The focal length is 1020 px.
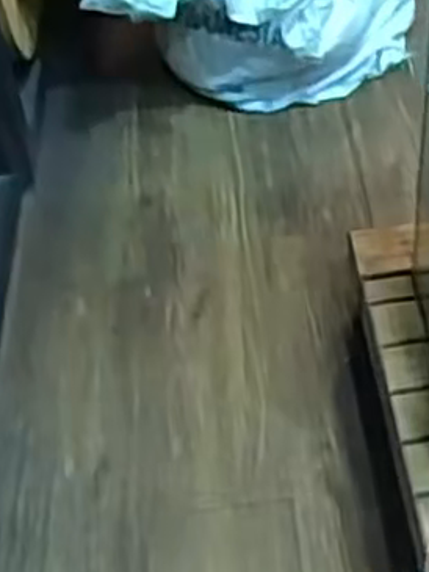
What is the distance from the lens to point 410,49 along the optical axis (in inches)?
82.66

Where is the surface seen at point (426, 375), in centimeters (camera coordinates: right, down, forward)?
(27.6, 11.6, 131.1)

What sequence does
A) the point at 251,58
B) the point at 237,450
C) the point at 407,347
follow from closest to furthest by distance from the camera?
the point at 407,347 → the point at 237,450 → the point at 251,58

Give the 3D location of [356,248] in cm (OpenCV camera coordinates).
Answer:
(20.6, -5.5, 147.0)

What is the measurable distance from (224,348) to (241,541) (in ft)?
1.013

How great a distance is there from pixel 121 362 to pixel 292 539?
39.0 cm

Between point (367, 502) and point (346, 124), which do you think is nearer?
point (367, 502)

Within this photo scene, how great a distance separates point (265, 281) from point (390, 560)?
497mm

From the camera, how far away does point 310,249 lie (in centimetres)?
170.0

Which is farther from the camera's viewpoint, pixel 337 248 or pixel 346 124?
pixel 346 124

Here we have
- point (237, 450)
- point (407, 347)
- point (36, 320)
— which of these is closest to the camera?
point (407, 347)

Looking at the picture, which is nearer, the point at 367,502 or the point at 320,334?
the point at 367,502

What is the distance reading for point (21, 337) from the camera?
1618 mm

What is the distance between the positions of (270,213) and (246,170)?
0.376 ft

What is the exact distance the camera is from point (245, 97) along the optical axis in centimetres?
200.0

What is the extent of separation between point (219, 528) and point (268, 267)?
0.457 meters

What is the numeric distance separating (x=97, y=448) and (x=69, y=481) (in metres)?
0.062

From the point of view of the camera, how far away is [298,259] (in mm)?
1686

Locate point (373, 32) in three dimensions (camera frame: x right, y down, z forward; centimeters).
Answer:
(31.9, -51.2, 200.6)

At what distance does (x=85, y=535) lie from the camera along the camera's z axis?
140.4cm

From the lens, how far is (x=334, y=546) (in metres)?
1.374

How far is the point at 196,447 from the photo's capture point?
4.895 ft

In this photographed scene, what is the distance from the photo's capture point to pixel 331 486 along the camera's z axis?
4.630ft
